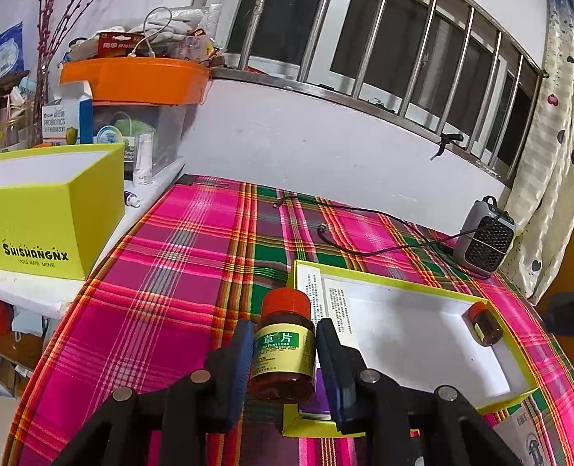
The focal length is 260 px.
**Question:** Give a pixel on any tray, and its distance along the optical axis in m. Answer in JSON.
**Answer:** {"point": [416, 342], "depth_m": 0.22}

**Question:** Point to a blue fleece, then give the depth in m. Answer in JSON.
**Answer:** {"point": null, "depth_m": null}

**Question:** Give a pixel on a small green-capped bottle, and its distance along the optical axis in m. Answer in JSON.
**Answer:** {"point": null, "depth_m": null}

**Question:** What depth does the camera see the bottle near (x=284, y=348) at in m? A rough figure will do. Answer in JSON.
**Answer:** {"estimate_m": 0.10}

